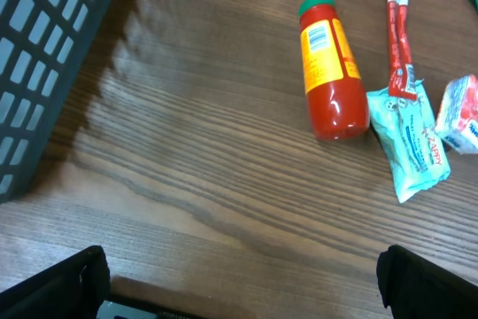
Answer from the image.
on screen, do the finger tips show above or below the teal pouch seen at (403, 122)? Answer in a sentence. In the picture, the finger tips are below the teal pouch seen at (403, 122).
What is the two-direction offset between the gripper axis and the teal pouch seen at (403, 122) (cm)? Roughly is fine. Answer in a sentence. Move the gripper 17 centimetres to the right and 3 centimetres down.
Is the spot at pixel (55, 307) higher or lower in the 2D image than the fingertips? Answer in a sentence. The spot at pixel (55, 307) is lower in the 2D image.
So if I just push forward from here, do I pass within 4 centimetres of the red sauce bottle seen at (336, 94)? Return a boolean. false
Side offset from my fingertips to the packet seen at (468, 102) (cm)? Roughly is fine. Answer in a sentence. The lateral offset of the packet seen at (468, 102) from the gripper fingertips is 24 centimetres to the right.
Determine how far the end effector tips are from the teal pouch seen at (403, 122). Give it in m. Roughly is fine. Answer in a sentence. From the end effector fingertips to the teal pouch seen at (403, 122) it is 0.29 metres.
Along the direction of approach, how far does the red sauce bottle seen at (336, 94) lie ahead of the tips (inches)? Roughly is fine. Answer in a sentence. Projected onto the approach axis, the distance from the fingertips to the red sauce bottle seen at (336, 94) comes to 8 inches.
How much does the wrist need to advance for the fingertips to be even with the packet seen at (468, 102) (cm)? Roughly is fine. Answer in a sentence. Depth-wise, along the approach, the packet seen at (468, 102) lies in front of the fingers by 23 centimetres.
